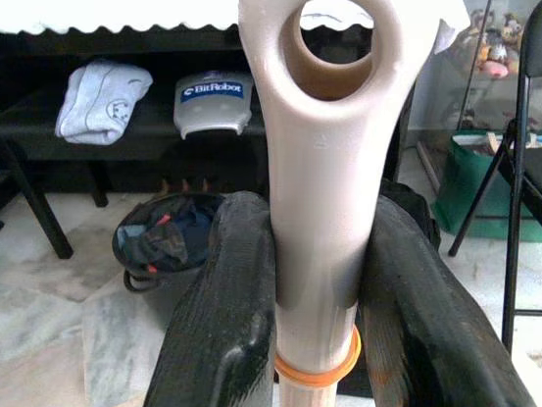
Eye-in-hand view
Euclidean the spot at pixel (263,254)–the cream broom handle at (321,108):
0.030 meters
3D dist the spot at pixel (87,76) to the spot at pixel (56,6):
0.148 meters
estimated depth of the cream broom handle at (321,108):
0.061 meters
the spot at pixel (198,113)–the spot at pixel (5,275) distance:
0.784 meters
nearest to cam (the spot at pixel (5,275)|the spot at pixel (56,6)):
The spot at pixel (56,6)
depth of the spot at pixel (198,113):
0.836 meters
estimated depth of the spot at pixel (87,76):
0.888 meters
